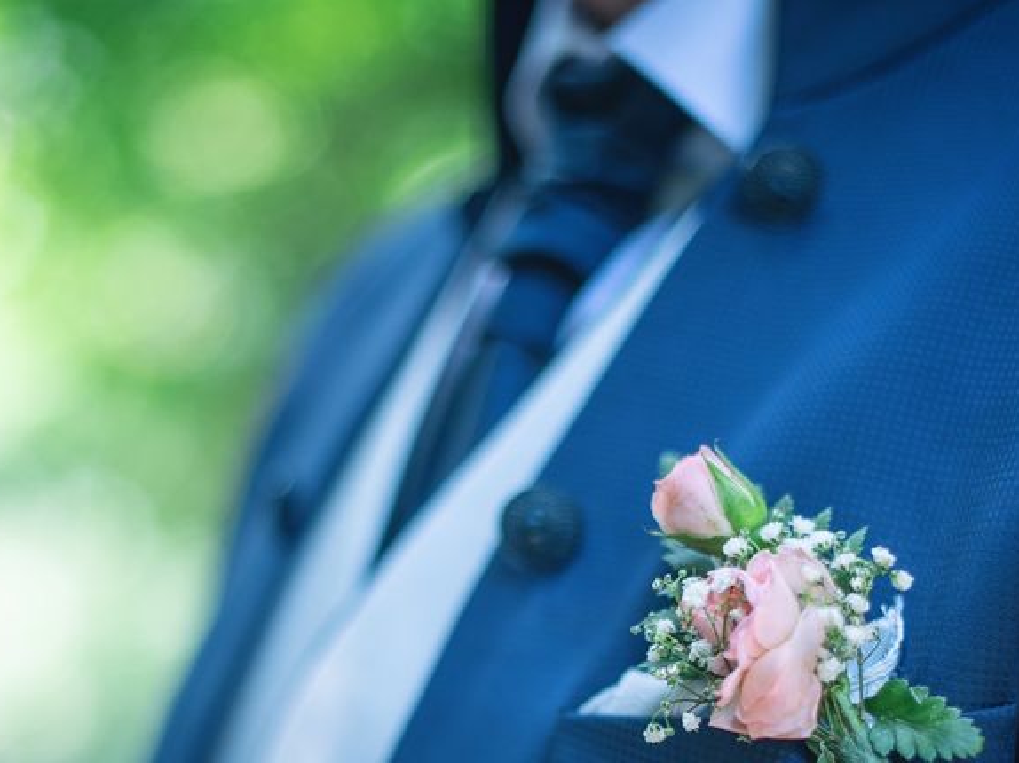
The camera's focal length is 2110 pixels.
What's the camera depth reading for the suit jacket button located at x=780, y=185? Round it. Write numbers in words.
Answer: Sixty-six centimetres
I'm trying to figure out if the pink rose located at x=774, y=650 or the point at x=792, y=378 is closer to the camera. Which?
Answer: The pink rose located at x=774, y=650
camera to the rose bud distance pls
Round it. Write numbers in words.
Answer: Fifty-four centimetres
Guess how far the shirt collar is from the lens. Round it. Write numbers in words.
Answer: Seventy-four centimetres
